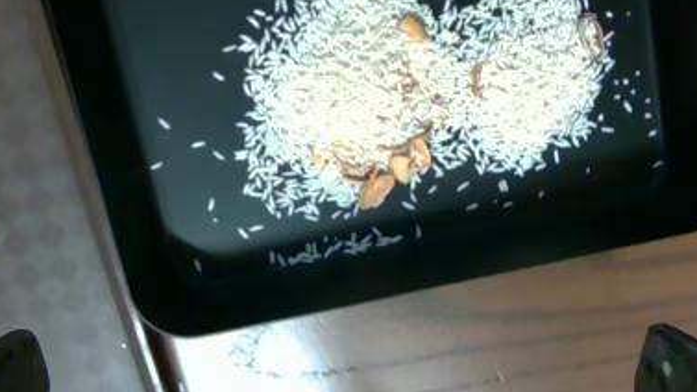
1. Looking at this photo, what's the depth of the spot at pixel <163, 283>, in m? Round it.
approx. 0.28 metres
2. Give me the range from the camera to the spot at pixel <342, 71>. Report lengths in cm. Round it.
approx. 27 centimetres
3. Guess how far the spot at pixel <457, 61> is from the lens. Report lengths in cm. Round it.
approx. 28 centimetres
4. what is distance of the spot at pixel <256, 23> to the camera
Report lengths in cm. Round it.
approx. 27 centimetres
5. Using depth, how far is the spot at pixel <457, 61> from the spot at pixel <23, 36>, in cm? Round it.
approx. 20 centimetres
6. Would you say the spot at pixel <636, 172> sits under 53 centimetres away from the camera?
yes
